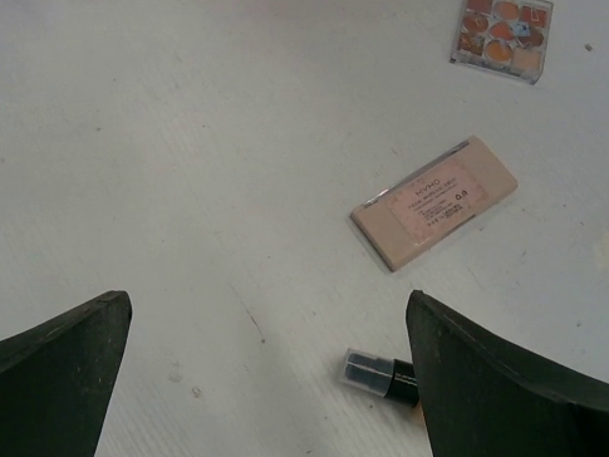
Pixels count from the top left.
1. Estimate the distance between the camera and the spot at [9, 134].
Roughly 33.2 centimeters from the viewpoint.
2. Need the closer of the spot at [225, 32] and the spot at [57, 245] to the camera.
The closer one is the spot at [57, 245].
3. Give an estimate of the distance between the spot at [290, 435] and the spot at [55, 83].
I'd say 28.9 centimeters.
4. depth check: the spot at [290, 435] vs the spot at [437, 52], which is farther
That's the spot at [437, 52].
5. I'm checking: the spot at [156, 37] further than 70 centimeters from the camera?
No.
